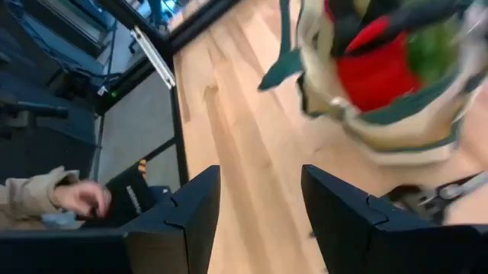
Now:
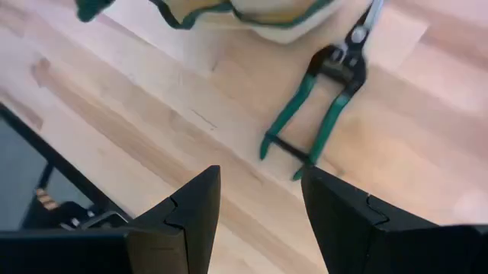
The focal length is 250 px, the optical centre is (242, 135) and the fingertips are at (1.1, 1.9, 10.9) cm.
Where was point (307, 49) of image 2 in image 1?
[394, 178]
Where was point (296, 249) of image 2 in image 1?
out of view
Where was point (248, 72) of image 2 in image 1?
[339, 168]
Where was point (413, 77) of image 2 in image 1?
out of view
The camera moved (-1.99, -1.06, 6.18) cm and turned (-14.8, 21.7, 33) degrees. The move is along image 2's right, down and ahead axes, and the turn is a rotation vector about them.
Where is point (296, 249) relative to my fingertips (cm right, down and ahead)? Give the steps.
Match in image 1: out of view, so can't triangulate
Estimated depth ≈ 23.8 cm
Right of the camera ≈ 5.2 cm
Down from the camera ≈ 11.0 cm
From the fingertips = (right, down, depth) − fingertips = (5.2, 11.0, 23.8) − (1.1, 1.9, 10.9) = (4.1, 9.1, 12.9) cm
Is that point where the fingertips would close? no
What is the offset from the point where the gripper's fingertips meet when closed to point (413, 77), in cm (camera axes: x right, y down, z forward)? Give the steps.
Match in image 1: out of view, so can't triangulate
Estimated depth ≈ 19.8 cm
Right of the camera ≈ 13.8 cm
Down from the camera ≈ -4.7 cm
From the fingertips = (right, down, depth) − fingertips = (13.8, -4.7, 19.8) − (1.1, 1.9, 10.9) = (12.7, -6.6, 8.9) cm
Is that point where the fingertips would close? no
